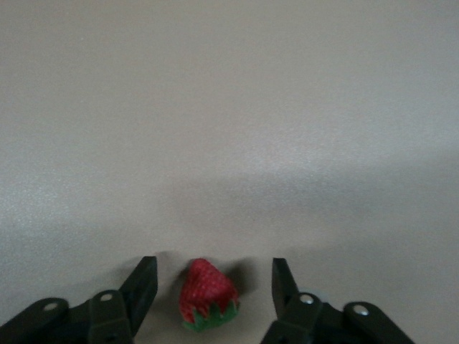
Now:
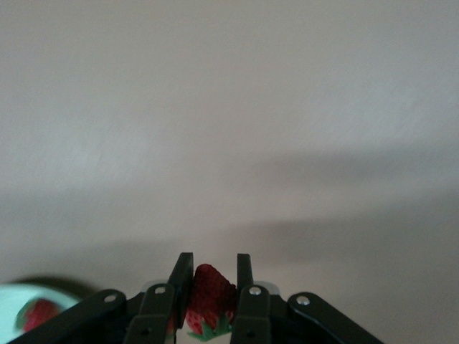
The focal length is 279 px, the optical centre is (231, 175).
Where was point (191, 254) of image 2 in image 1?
on the gripper
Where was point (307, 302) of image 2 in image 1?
on the gripper
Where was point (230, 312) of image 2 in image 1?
moved
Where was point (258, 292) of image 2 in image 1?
on the gripper
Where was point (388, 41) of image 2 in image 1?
[45, 148]
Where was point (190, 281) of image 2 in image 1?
on the gripper
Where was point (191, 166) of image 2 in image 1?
out of view
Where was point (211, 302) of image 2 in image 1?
moved
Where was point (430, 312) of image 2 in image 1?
out of view
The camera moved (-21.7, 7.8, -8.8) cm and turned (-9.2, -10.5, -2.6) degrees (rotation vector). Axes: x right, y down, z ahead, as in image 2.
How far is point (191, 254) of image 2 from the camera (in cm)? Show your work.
In image 1: it moves with the camera, so can't triangulate
Depth ~ 15.9 cm
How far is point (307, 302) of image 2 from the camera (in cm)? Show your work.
In image 1: it moves with the camera, so can't triangulate
Depth ~ 10.7 cm
